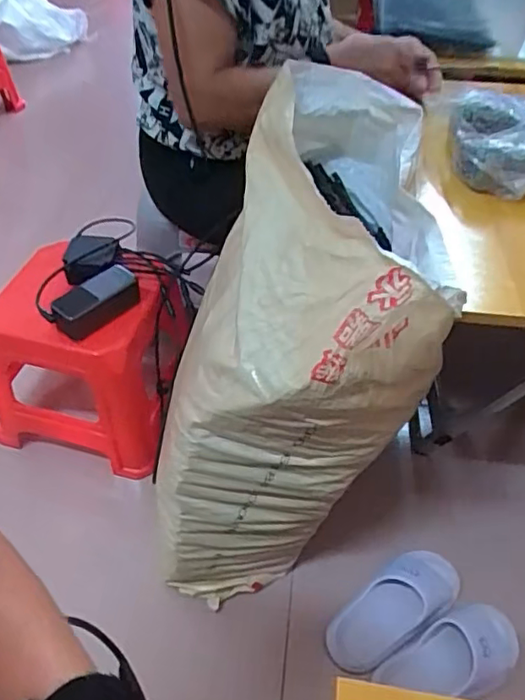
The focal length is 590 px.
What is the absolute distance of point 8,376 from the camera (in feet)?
2.973

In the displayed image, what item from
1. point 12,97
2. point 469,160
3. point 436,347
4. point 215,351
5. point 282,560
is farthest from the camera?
point 12,97

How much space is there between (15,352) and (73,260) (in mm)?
165

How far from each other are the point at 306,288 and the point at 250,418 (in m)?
0.149

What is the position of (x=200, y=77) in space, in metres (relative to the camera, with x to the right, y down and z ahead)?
(-0.079, -0.347, 0.736)

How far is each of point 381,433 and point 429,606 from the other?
36.7 centimetres

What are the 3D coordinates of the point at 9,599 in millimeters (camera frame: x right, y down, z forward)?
(-126, 124, 292)

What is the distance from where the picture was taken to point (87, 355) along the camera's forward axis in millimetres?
844

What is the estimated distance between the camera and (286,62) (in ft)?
2.620

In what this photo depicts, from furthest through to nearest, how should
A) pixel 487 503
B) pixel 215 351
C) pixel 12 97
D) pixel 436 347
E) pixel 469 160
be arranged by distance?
pixel 12 97 > pixel 487 503 > pixel 469 160 > pixel 215 351 > pixel 436 347

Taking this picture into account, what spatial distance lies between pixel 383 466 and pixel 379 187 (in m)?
0.552

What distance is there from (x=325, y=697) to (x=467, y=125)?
835mm

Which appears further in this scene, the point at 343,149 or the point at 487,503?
the point at 487,503

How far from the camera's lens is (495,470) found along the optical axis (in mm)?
1100

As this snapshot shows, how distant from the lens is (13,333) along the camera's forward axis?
0.879 m

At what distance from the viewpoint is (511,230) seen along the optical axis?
762mm

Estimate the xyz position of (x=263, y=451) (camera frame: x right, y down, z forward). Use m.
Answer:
(0.001, 0.114, 0.657)

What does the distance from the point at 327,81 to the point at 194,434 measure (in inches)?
19.43

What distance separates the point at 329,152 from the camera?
848 millimetres

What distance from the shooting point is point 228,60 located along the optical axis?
0.761m

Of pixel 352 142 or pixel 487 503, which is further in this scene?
pixel 487 503

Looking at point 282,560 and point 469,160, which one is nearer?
point 469,160

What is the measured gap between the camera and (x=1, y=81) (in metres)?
1.672
